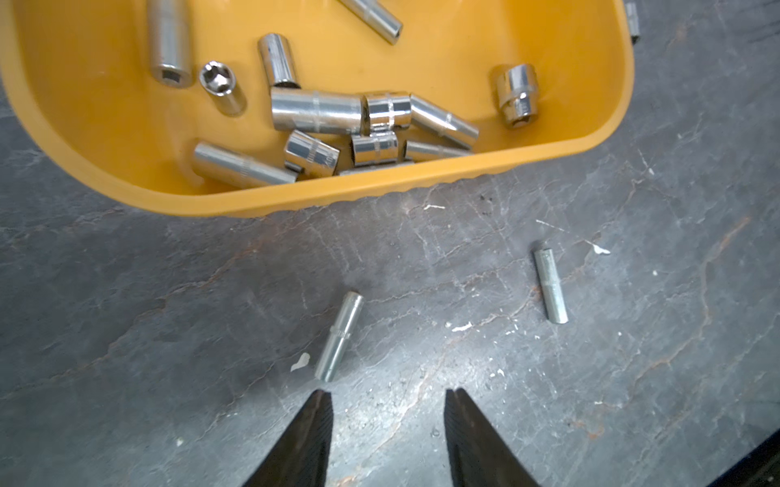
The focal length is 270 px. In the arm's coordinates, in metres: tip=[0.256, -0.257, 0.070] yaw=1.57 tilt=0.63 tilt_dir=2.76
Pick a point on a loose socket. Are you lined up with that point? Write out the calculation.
Loose socket: pixel (339, 336)
Where the gripper would land if lowered vertically: (358, 352)
Error right in the image ≈ -0.011 m
Error up in the image ≈ 0.009 m
Image right, in the arm's axes = (cos(yaw), sin(yaw)) = (cos(1.57), sin(1.57)) = (0.001, 1.000)
Image up, in the arm's axes = (-sin(yaw), cos(yaw)) = (-1.000, 0.001)
Move = error right × image right + error up × image up = -0.011 × (0.001, 1.000) + 0.009 × (-1.000, 0.001) = (-0.009, -0.011) m
Target = tip + move = (0.256, -0.257) + (-0.009, -0.011) = (0.247, -0.268) m
Length of the move = √((-0.009)² + (-0.011)²) = 0.014 m
Lined up (within 0.02 m)? 0.014 < 0.02, so yes
